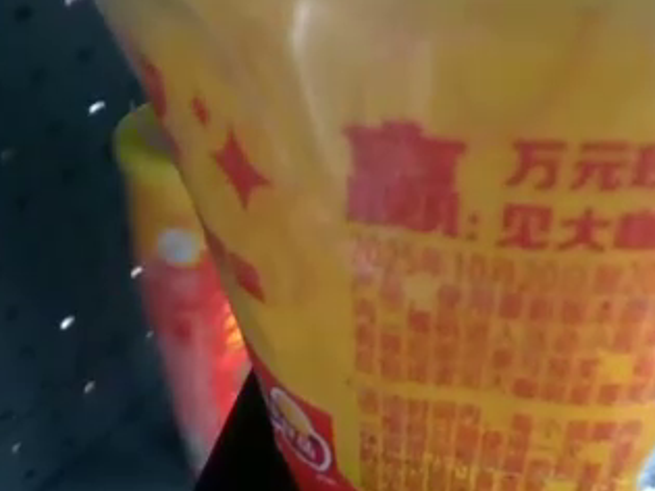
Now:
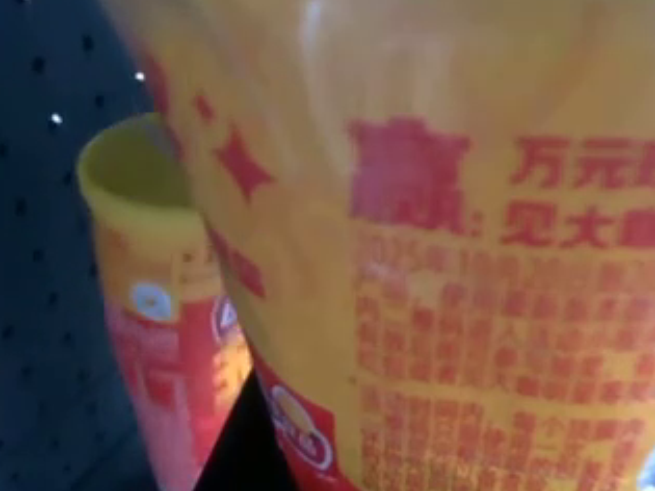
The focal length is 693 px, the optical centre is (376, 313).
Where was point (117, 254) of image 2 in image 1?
[149, 205]
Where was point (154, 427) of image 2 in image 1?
[177, 366]
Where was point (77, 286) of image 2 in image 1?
[116, 245]
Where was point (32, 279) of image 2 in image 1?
[77, 237]
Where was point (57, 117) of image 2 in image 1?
[100, 97]
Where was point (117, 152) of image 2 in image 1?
[150, 122]
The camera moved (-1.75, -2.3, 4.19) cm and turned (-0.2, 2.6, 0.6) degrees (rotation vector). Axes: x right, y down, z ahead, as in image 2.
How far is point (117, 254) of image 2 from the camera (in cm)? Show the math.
In image 1: (149, 205)
Lens distortion: small
With the camera's turn undone = (149, 205) rotated by (0.2, -2.6, -0.6) degrees = (112, 203)
Parallax in y = 203 - 254 = -51 px
Pixels from centre = 203 - 313 = -110 px
Depth = (focal length * move down - pixels from centre * move ahead) / parallax = (693 * (-2.3) - (-110) * 4.19) / (-51) = (-1593.9 - (-460.9)) / (-51) = -1133 / (-51) = 22.2 cm
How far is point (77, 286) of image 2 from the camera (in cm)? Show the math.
In image 1: (116, 245)
Lens distortion: small
With the camera's turn undone = (116, 245) rotated by (0.2, -2.6, -0.6) degrees = (79, 244)
Parallax in y = 244 - 286 = -42 px
Pixels from centre = 244 - 313 = -69 px
Depth = (focal length * move down - pixels from centre * move ahead) / parallax = (693 * (-2.3) - (-69) * 4.19) / (-42) = (-1593.9 - (-289.11)) / (-42) = -1304.79 / (-42) = 31.1 cm
